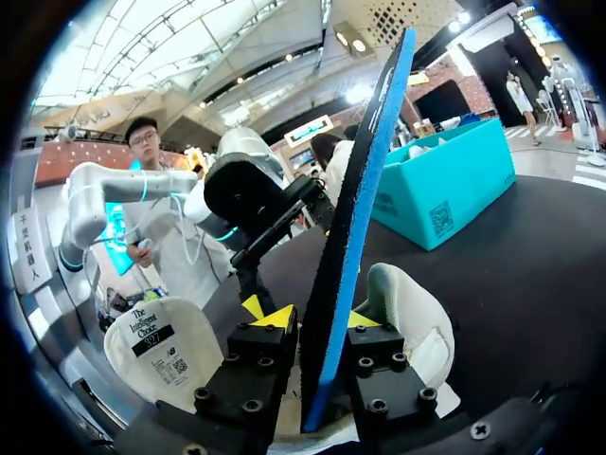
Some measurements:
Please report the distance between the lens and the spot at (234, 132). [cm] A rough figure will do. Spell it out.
thirty-two centimetres
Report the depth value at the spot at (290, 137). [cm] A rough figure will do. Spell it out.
six hundred sixty-seven centimetres
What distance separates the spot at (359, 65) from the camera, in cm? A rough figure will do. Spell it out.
four hundred eighty-seven centimetres
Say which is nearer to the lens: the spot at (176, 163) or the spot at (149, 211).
the spot at (149, 211)
